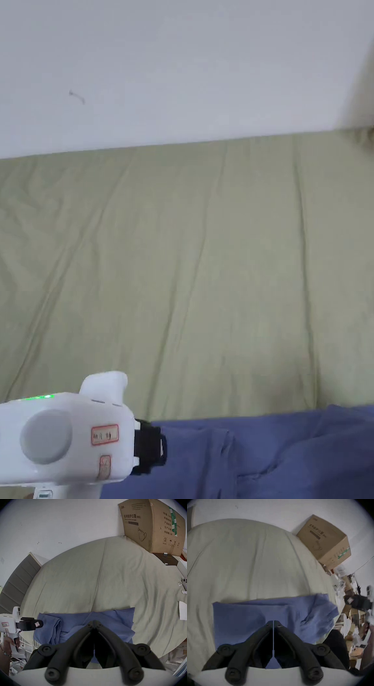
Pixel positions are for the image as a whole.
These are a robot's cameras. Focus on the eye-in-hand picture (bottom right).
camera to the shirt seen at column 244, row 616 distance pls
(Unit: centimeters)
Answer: 12.6
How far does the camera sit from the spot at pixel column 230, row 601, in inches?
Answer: 5.0
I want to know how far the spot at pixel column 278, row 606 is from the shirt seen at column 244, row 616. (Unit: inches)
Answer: 3.6
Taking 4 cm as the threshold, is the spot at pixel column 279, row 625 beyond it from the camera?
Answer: yes
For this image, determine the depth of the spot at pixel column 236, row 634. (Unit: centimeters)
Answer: 10.6
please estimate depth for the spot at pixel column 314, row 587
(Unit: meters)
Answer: 0.329
